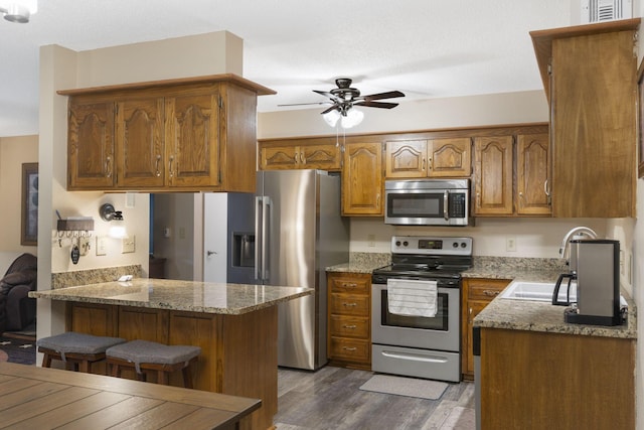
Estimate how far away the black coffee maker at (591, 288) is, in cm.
232.8
